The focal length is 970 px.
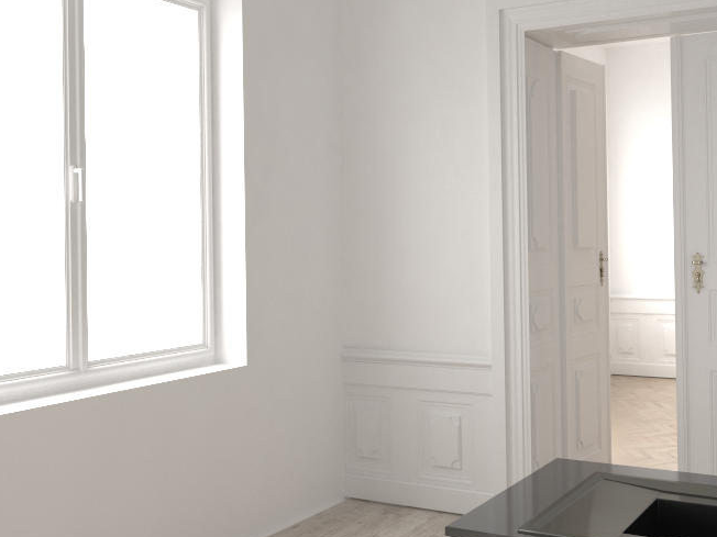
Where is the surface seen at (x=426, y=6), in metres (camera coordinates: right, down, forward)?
(0.35, -1.36, 5.00)

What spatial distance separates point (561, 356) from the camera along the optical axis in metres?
5.33

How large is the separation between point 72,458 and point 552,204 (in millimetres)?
2849

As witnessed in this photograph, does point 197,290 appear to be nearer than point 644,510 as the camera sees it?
No

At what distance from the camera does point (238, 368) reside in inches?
177

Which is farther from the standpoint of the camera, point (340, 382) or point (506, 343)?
point (340, 382)

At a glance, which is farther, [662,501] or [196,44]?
[196,44]

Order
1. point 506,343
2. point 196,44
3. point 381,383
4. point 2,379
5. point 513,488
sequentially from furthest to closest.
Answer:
point 381,383 → point 506,343 → point 196,44 → point 2,379 → point 513,488

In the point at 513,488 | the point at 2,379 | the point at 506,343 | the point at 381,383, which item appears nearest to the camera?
the point at 513,488

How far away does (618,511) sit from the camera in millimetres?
1922

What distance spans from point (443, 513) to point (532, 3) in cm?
258

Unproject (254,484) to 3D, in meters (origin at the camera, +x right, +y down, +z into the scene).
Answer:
(-0.49, 1.02, 4.61)

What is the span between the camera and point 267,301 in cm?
469

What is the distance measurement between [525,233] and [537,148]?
0.49m

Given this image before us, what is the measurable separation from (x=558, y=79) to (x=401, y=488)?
2.34 metres

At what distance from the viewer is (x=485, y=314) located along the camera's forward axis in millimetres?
4903

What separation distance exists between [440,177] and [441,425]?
4.17 feet

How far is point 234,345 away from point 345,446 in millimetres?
1093

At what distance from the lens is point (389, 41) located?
5111mm

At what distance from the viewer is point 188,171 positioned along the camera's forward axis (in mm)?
4559

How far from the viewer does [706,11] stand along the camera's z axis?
444 cm

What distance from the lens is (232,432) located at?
445 centimetres

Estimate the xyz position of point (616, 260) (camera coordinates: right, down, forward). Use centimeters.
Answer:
(257, -8, 982)
